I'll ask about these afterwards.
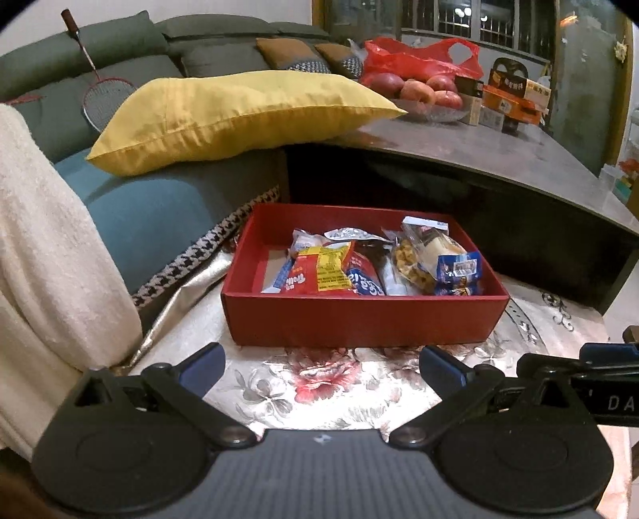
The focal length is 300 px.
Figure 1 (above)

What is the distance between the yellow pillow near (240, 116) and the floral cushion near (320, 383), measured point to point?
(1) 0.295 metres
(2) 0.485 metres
(1) 0.295 metres
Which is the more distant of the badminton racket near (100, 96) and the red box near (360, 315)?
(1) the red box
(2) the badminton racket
(2) the badminton racket
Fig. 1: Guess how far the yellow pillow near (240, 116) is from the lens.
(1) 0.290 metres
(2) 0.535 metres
(1) 0.290 metres
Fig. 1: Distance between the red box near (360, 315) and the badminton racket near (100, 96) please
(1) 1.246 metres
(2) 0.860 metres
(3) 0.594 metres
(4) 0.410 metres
(2) 0.860 metres
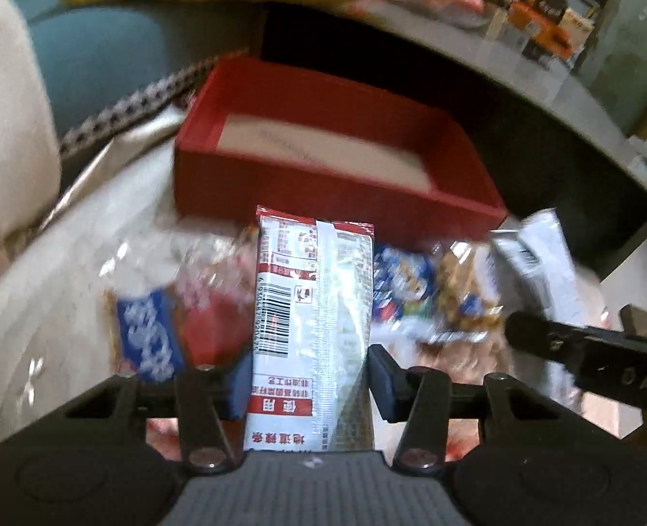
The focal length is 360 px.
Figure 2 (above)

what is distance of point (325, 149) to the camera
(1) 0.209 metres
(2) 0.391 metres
(2) 0.391 metres
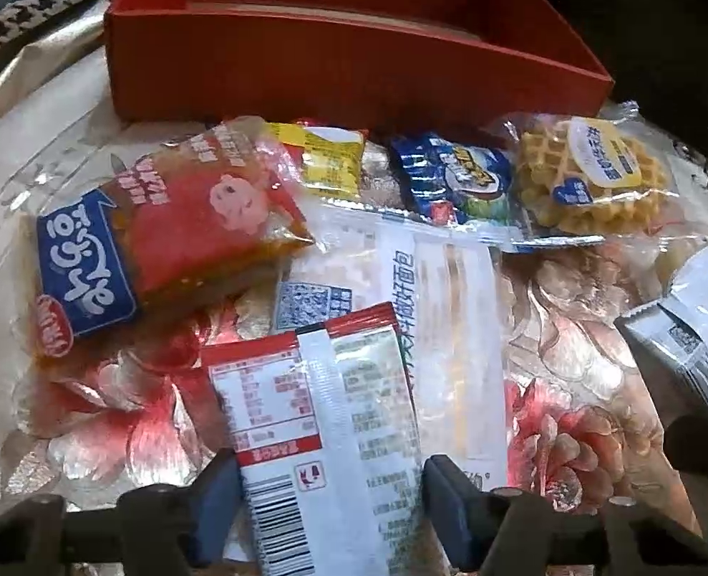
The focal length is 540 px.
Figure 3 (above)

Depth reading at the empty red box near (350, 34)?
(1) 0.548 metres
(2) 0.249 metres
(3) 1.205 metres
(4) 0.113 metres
(2) 0.249 metres
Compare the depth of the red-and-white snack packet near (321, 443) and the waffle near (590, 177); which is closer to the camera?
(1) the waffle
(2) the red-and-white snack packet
(2) the red-and-white snack packet
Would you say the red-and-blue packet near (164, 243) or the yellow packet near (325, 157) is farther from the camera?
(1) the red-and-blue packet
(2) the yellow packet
(2) the yellow packet
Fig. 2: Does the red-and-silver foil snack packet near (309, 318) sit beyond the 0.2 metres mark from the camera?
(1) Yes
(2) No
(2) No
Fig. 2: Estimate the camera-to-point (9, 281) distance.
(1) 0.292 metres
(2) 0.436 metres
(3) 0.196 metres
(3) 0.196 metres
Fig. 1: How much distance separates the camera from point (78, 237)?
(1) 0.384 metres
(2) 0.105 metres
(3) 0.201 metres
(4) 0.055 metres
(3) 0.201 metres
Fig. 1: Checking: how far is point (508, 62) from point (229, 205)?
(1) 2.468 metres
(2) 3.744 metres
(2) 3.744 metres
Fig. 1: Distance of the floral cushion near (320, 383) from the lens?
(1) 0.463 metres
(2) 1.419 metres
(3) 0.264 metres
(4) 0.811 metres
(3) 0.264 metres
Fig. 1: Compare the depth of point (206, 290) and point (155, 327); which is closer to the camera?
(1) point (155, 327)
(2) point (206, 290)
(1) point (155, 327)
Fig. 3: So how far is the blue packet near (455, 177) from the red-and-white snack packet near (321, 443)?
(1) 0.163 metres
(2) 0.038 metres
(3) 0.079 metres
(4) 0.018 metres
(1) 0.163 metres
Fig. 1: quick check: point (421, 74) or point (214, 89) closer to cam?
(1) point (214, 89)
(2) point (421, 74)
(1) point (214, 89)
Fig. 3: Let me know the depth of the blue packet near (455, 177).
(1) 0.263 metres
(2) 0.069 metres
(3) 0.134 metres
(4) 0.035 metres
(1) 0.263 metres
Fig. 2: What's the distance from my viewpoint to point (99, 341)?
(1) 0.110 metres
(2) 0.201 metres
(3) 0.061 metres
(2) 0.201 metres
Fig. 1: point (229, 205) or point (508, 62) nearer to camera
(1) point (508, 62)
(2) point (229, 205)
(2) point (229, 205)
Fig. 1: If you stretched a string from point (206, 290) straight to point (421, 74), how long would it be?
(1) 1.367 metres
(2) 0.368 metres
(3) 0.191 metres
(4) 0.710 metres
(4) 0.710 metres
